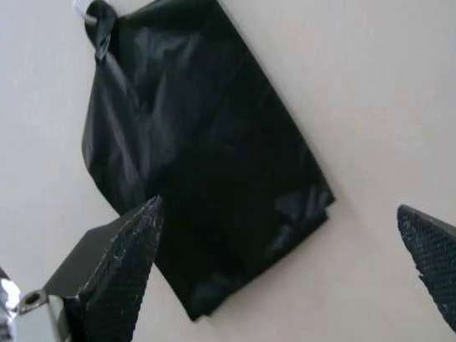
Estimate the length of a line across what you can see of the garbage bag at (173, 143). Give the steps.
Actual span ≈ 31.4 cm
Edge pixels: (101, 190), (268, 82)
Apparent span = √((268 - 101)² + (190 - 82)²) = 199 px
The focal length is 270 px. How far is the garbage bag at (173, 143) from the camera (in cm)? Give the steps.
Distance from the camera = focal length · actual span / apparent span = 270 · 31.4 / 199 = 42.6 cm
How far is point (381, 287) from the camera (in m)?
0.446
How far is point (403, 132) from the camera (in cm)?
36.3
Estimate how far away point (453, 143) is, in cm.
35.3
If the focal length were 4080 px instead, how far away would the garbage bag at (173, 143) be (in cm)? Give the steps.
Distance from the camera = focal length · actual span / apparent span = 4080 · 31.4 / 199 = 643.8 cm
